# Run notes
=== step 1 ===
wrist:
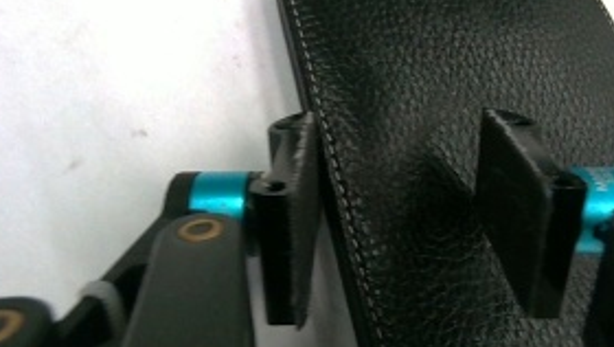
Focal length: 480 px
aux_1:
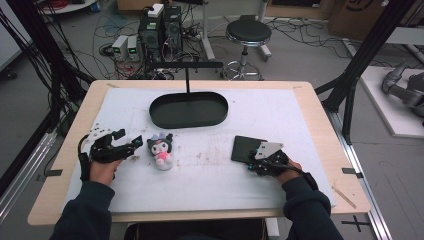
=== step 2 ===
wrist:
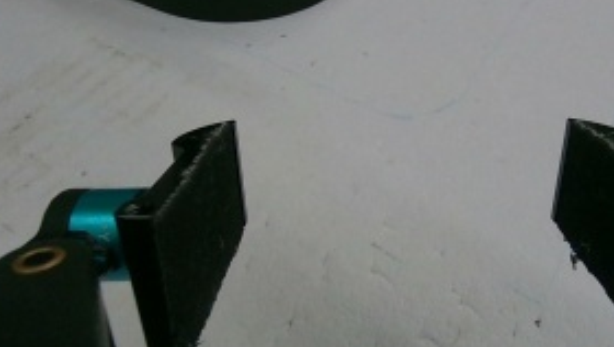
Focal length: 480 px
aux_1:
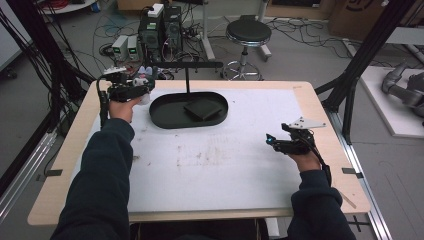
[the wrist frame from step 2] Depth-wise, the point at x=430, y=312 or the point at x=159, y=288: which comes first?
The point at x=159, y=288.
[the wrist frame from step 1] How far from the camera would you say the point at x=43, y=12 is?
Around 4.5in.
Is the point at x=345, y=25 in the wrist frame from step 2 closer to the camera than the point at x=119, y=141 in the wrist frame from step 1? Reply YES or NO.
NO.
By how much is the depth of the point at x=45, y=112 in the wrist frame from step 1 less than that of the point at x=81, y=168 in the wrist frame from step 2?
4.1in.
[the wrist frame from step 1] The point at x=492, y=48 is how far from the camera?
Around 4.7in.
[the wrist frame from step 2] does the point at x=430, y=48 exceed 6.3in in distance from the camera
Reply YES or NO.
YES.
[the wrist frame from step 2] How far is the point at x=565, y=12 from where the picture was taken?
Around 10.7in.
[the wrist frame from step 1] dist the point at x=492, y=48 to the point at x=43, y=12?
Around 4.2in.
